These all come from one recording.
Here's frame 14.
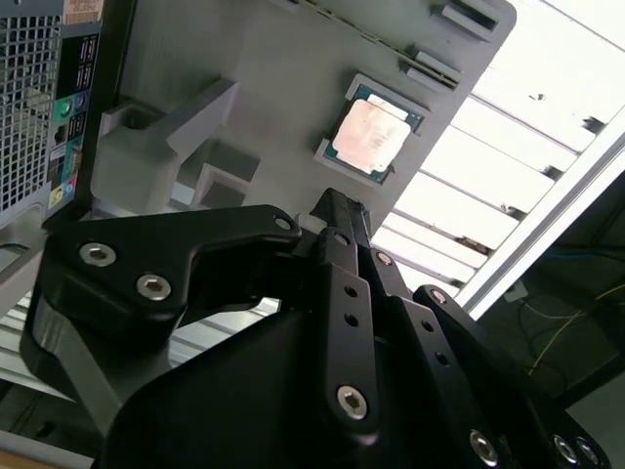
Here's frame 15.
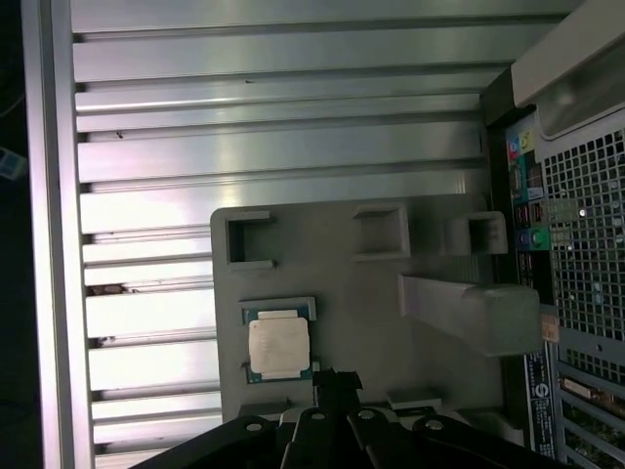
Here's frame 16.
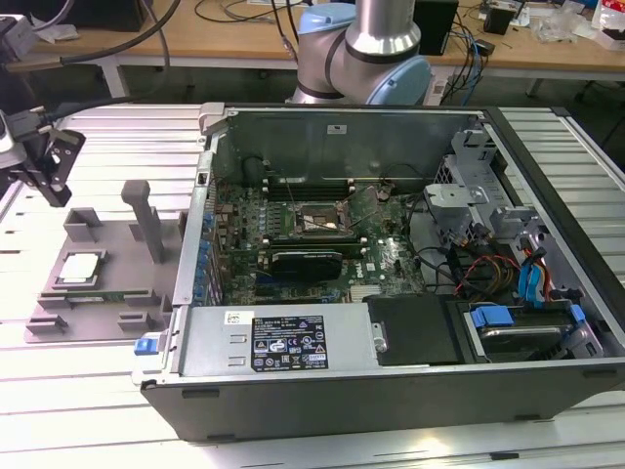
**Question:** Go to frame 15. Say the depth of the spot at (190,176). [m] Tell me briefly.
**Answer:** It's about 0.301 m away.

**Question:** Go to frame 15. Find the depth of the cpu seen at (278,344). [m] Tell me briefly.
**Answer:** Looks like 0.278 m.

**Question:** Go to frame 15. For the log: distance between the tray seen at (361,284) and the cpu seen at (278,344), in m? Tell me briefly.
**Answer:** My estimate is 0.077 m.

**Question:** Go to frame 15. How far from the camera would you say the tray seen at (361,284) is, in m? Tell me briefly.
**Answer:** It's roughly 0.298 m from the lens.

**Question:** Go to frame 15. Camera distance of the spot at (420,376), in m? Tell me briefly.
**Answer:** It's 0.297 m away.

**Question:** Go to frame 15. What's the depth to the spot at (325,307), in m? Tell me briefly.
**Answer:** Roughly 0.296 m from the viewpoint.

